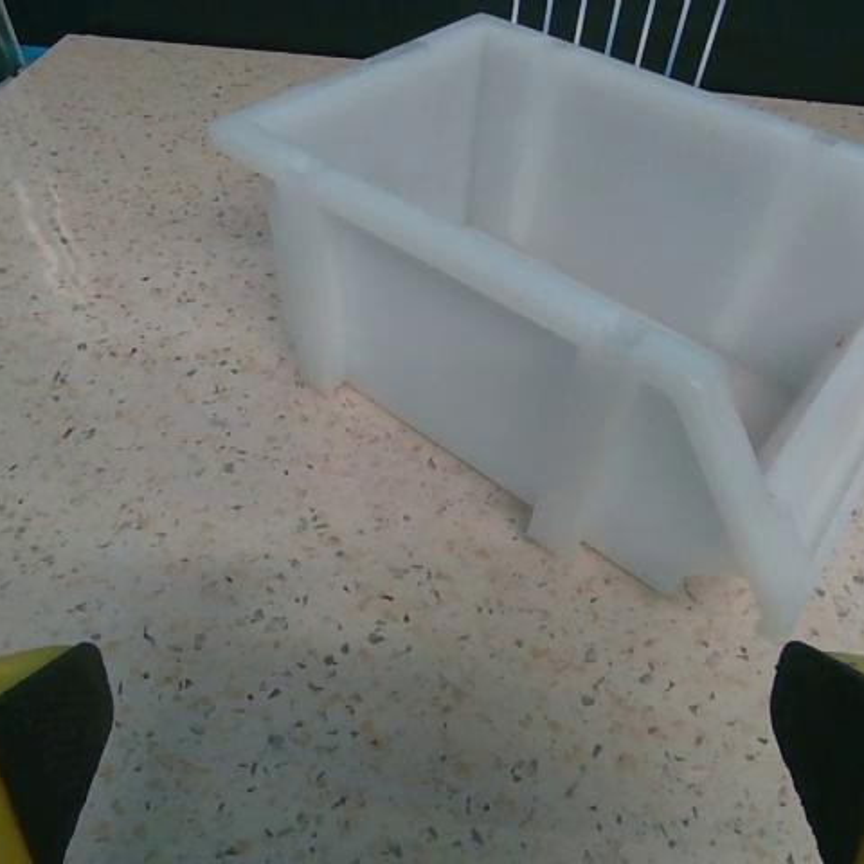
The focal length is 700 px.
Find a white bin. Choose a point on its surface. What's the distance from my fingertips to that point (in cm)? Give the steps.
Where the fingertips would meet: pixel (441, 688), depth ~ 9.3 cm
White bin: pixel (630, 287), depth ~ 25.9 cm
Ahead = object depth - fingertip depth = 25.9 - 9.3 = 16.6 cm
Right of the fingertips ~ 7.2 cm
Down from the fingertips ~ -8.7 cm
Straight-line distance = sqrt(ahead**2 + right**2 + down**2) = sqrt(16.6**2 + 7.2**2 + (-8.7)**2) = 20.1 cm
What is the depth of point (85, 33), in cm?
42.8
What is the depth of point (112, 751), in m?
0.153
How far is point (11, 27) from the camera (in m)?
0.418
